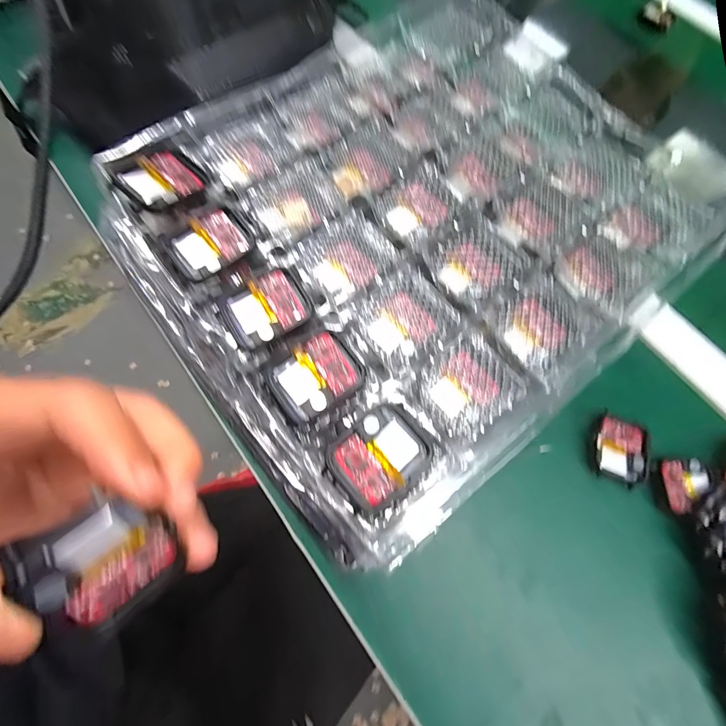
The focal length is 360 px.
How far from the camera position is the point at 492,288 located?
0.20 m

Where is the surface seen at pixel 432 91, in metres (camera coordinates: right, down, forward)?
(0.049, -0.192, 0.245)

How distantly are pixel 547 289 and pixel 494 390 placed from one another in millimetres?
67

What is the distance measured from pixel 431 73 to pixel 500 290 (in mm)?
172

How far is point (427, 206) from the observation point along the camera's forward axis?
220 millimetres

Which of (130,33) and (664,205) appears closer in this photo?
(664,205)

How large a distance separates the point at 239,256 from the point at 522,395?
0.555 feet

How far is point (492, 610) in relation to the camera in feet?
0.74

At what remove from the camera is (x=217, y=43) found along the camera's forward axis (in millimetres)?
309

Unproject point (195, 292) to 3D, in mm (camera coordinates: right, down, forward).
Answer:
(-89, -38, 194)

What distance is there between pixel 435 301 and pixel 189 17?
0.31m

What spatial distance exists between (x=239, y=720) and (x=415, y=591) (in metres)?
0.21

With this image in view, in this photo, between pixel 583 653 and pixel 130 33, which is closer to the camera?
pixel 583 653

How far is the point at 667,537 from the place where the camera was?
9.16 inches

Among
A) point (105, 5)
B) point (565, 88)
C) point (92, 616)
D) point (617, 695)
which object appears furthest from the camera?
point (105, 5)

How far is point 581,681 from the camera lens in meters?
0.21

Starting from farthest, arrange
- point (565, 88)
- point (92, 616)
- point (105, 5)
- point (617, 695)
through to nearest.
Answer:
point (105, 5), point (565, 88), point (617, 695), point (92, 616)

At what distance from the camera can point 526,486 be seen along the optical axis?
9.86 inches

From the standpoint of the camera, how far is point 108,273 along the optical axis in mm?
1099

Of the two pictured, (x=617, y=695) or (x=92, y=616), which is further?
(x=617, y=695)

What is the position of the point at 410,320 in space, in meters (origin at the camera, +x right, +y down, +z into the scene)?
(0.026, -0.024, 0.196)

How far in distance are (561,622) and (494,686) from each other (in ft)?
0.18

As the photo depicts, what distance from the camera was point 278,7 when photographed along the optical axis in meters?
0.31
